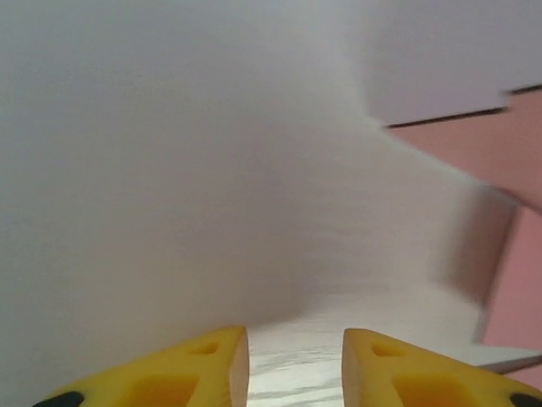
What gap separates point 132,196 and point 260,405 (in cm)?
6.0

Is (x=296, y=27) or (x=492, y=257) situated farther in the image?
(x=492, y=257)

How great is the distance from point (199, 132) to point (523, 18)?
0.096 m

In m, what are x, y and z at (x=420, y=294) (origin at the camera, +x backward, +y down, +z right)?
(-0.122, 0.026, 0.042)

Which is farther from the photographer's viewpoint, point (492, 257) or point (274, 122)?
point (492, 257)

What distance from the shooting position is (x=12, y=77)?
78 millimetres

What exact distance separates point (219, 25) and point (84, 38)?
26 mm

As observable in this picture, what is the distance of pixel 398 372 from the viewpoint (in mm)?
71

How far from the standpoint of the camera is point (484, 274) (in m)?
0.129

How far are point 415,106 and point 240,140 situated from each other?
4.7 cm

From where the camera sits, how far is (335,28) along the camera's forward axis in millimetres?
97

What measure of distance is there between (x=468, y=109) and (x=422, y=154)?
0.063ft

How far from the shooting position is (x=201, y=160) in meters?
0.093

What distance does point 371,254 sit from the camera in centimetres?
11.3

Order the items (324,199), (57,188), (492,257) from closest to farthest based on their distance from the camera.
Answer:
(57,188)
(324,199)
(492,257)

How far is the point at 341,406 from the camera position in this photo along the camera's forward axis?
11.9 centimetres

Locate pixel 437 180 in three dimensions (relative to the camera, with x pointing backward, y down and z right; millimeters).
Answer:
(-116, -6, 45)

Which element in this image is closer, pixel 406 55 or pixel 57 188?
pixel 57 188

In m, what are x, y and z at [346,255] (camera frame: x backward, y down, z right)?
(-0.110, 0.013, 0.019)

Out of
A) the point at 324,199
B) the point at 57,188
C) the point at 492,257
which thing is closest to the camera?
the point at 57,188

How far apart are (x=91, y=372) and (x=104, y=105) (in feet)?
0.178

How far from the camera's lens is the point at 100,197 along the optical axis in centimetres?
8.7

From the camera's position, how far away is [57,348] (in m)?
0.090
